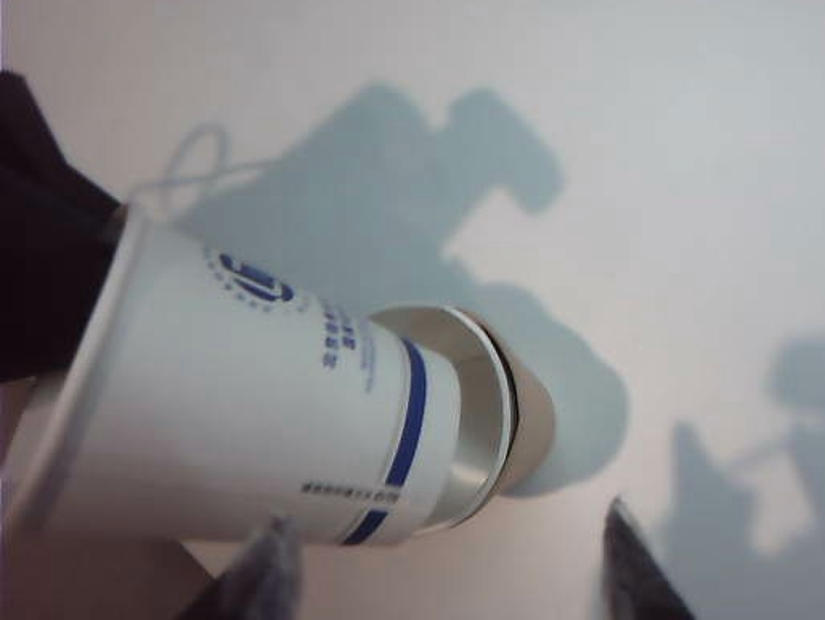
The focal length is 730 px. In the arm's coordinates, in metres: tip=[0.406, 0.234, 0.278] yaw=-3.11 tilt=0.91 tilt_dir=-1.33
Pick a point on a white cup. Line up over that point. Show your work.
White cup: at (222, 399)
Where the gripper would land: (648, 500)
Gap right in the image ≈ -0.066 m
Gap up in the image ≈ 0.020 m
Image right, in the arm's axes = (cos(yaw), sin(yaw)) = (cos(-3.11), sin(-3.11)) = (-1.000, -0.032)
Image up, in the arm's axes = (-sin(yaw), cos(yaw)) = (0.032, -1.000)
Move = gap right * image right + gap up * image up = -0.066 * (-1.000, -0.032) + 0.020 * (0.032, -1.000) = (0.067, -0.018) m
Goal = tip + move = (0.406, 0.234) + (0.067, -0.018) = (0.473, 0.216) m
Length of the move = sqrt(0.067^2 + (-0.018)^2) = 0.069 m
Already lined up (within 0.02 m)? 0.069 >= 0.02, so no
